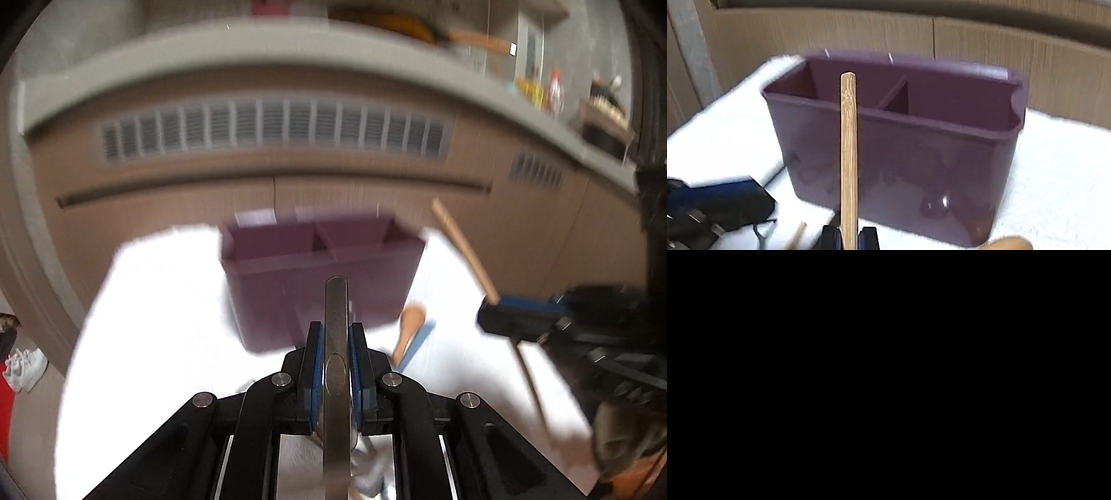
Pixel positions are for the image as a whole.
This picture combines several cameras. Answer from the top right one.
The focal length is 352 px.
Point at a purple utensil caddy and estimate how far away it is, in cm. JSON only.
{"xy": [897, 152], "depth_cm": 23.4}
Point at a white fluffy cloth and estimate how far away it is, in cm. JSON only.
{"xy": [1096, 214], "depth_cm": 24.4}
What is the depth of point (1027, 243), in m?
0.236
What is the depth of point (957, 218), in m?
0.240
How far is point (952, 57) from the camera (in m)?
0.406
